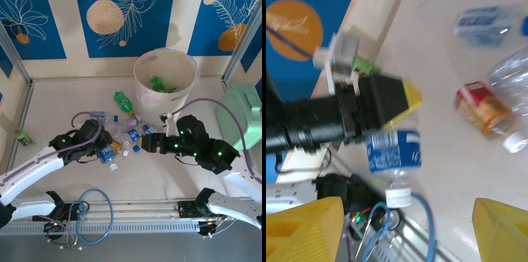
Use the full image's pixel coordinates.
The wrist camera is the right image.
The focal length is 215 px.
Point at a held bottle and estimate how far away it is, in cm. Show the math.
Location: (393, 153)
Opposite edges: (368, 165), (421, 158)
Size in pixels = sqrt((421 - 368)^2 + (165 - 158)^2) = 53 px
True size ≈ 6.2 cm
Depth = focal length * true size / size in pixels = 215 * 6.2 / 53 = 25.2 cm
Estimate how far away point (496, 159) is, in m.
0.355
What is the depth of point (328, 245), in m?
0.078
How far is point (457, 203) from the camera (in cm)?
38.0
